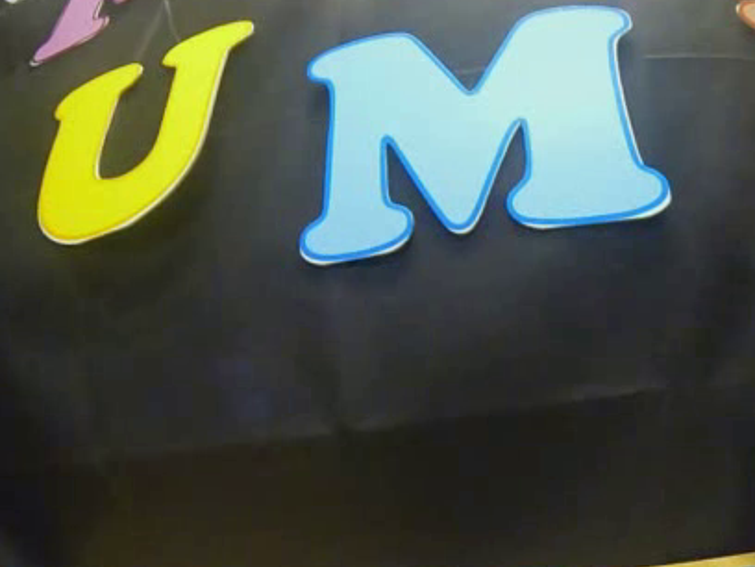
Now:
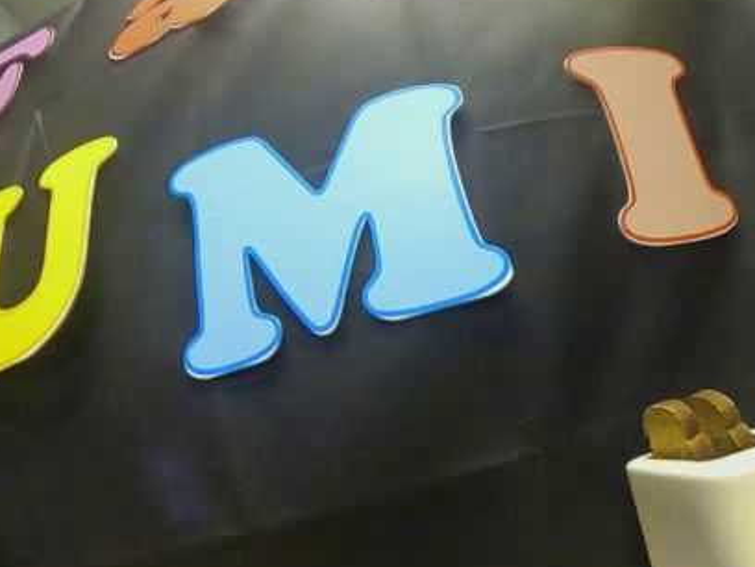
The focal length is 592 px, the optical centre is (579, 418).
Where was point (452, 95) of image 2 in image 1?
[620, 18]
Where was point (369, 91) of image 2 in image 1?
[531, 5]
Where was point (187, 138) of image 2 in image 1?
[330, 30]
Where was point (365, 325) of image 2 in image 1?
[505, 229]
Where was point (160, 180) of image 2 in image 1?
[296, 67]
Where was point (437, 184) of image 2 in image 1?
[599, 101]
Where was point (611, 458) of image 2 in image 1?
[740, 407]
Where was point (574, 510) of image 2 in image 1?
[698, 455]
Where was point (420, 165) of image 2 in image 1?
[583, 81]
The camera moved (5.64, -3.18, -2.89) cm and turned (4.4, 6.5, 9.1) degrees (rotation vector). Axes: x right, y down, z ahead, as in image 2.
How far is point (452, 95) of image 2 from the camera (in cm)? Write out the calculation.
Match in image 1: (620, 18)
Lens distortion: too large to triangulate
Depth ≈ 59.5 cm
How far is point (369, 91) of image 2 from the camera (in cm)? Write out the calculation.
Match in image 1: (531, 5)
Lens distortion: too large to triangulate
Depth ≈ 58.1 cm
